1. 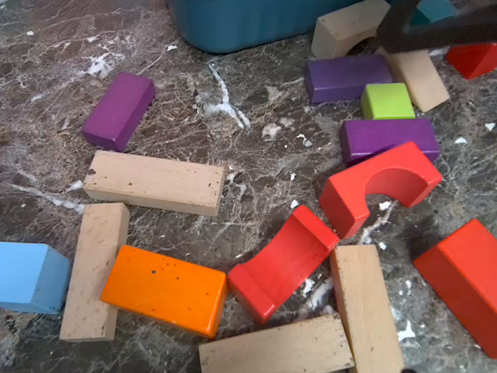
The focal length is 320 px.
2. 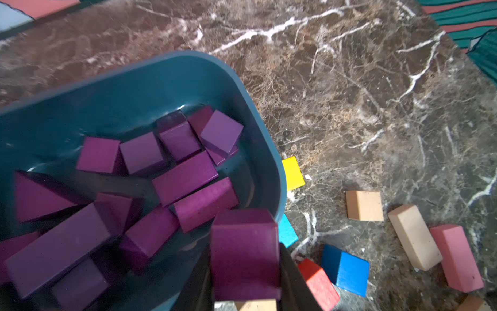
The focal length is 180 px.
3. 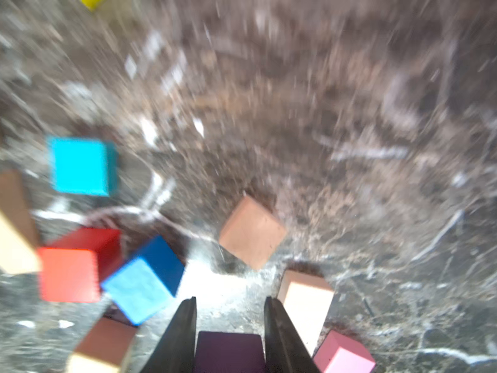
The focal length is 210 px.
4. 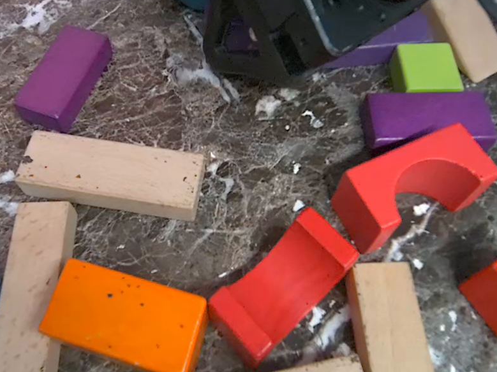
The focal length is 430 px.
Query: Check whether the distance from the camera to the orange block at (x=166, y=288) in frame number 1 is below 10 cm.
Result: No.
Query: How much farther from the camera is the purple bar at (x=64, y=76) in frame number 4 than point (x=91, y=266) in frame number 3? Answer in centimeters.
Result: 12.5 cm.
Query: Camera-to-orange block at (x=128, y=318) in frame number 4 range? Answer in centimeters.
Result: 15.7 cm.
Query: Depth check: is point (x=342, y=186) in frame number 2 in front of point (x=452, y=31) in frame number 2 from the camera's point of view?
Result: Yes.
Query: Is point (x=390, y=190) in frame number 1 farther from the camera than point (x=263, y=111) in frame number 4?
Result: No.
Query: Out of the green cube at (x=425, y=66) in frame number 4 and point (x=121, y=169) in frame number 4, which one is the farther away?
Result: The green cube at (x=425, y=66) in frame number 4.
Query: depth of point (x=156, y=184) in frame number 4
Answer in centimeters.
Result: 20.1 cm.
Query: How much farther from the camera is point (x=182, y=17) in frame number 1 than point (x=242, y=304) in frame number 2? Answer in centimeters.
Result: 9.9 cm.
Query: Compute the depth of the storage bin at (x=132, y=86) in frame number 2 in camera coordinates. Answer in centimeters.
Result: 15.4 cm.
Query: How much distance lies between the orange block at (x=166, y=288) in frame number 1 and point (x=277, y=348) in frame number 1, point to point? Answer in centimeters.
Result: 6.3 cm.
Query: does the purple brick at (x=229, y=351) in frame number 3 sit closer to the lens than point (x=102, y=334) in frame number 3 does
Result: Yes.
